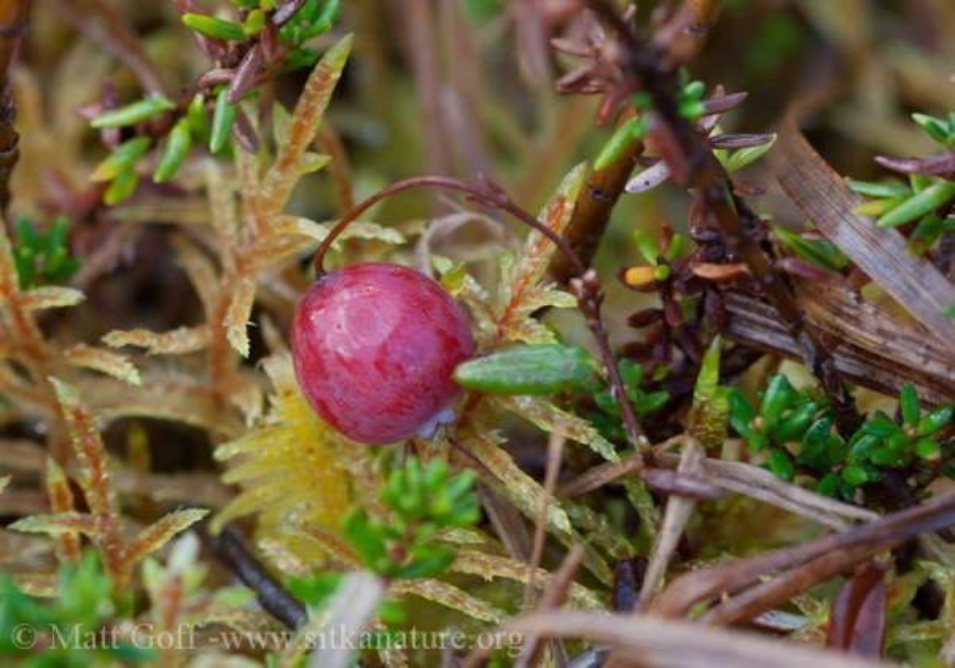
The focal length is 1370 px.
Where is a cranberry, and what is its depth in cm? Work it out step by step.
Location: (379, 352)
Endpoints: (331, 272), (430, 434)
Apparent size = sqrt((430 - 331)^2 + (434 - 272)^2) = 190 px
Physical size: about 1.0 cm
Depth = focal length * physical size / apparent size = 1370 * 1.0 / 190 = 7.2 cm
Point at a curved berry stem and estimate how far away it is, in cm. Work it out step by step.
Location: (580, 285)
Endpoints: (392, 183), (653, 460)
Apparent size = sqrt((653 - 392)^2 + (460 - 183)^2) = 381 px
Physical size: about 2.0 cm
Depth = focal length * physical size / apparent size = 1370 * 2.0 / 381 = 7.2 cm
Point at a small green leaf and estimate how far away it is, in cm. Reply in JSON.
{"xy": [527, 369], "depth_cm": 7.2}
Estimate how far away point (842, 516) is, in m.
0.07
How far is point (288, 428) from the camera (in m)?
0.09
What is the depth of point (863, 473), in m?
0.07
